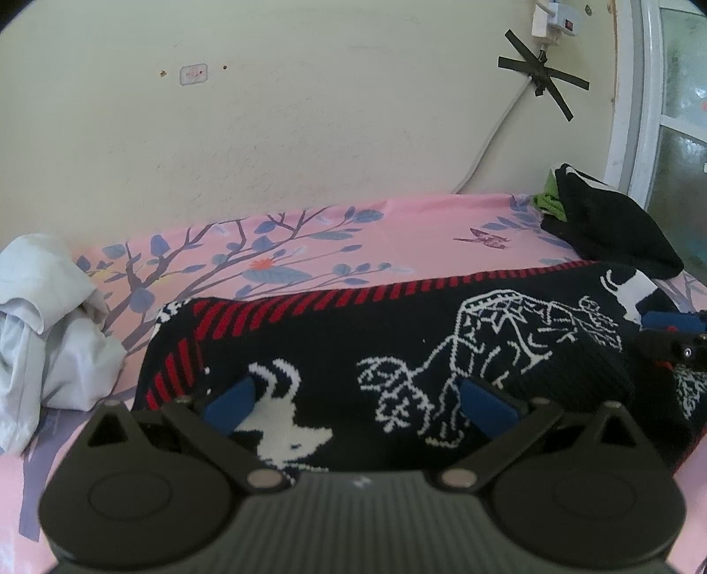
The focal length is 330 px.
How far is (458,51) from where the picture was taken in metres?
0.339

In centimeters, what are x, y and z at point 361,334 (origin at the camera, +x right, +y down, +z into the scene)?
(0.1, 1.5, 15.9)

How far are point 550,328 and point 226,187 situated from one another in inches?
14.88

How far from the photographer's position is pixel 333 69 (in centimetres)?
32.3

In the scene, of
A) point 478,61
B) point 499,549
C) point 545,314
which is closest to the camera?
point 499,549

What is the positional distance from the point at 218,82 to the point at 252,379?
0.348m

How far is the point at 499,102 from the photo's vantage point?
0.396 m

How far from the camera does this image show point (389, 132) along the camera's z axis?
0.389 metres

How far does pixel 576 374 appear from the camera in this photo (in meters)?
0.145

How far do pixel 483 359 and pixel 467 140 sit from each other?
0.391 metres

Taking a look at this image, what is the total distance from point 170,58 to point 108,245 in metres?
0.258

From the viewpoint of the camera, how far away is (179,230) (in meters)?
0.377

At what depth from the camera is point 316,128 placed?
36.2 cm

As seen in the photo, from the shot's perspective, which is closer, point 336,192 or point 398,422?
point 398,422

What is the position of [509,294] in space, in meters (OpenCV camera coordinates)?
(0.091, -0.006, 0.186)

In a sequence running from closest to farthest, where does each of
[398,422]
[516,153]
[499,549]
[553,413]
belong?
[499,549] → [553,413] → [398,422] → [516,153]

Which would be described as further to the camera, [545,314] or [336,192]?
[336,192]

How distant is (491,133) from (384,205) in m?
0.206

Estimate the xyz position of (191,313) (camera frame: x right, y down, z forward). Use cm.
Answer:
(-8.8, 0.5, 15.8)

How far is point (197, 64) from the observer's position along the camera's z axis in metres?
0.269

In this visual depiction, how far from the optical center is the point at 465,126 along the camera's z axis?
40.9 centimetres

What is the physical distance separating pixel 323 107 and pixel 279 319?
1.017ft

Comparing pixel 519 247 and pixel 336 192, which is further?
pixel 336 192
